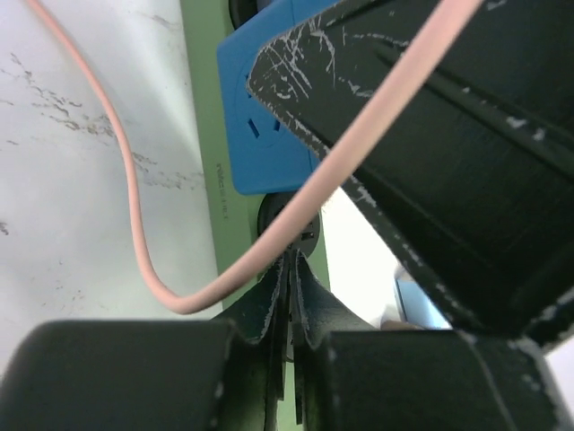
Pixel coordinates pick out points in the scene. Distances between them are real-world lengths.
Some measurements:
The distance from the spot at pixel column 93, row 94 to the spot at pixel column 44, row 417 is 130 millimetres.
Looking at the spot at pixel column 197, row 225 and the spot at pixel column 44, row 417, the one further back is the spot at pixel column 197, row 225.
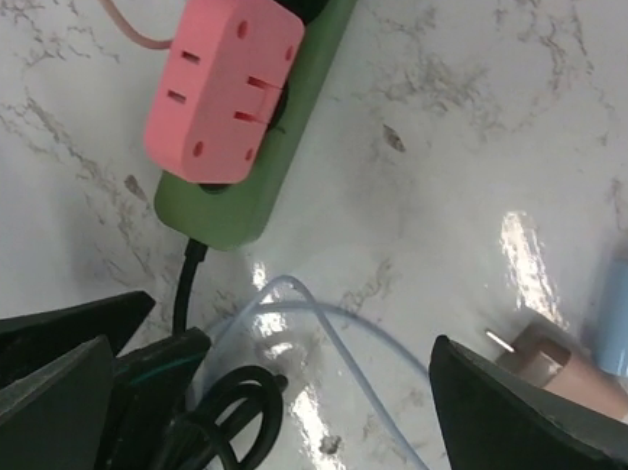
The distance from the spot at pixel column 488, row 174 to the spot at pixel column 6, row 326 is 213 millimetres.
Looking at the spot at pixel column 471, row 223 and the spot at pixel column 236, row 0, the one further back is the spot at pixel column 471, row 223.
